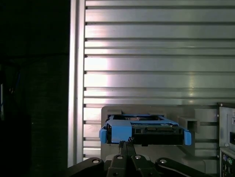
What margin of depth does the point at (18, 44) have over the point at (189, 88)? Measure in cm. Around 84.7 cm
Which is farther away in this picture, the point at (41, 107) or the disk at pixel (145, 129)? The point at (41, 107)
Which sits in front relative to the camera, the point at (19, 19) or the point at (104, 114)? The point at (104, 114)
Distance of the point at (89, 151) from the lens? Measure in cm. Around 34.5 cm
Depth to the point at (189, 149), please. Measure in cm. Around 33.5 cm
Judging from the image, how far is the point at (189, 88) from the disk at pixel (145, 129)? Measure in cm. Around 21.0 cm
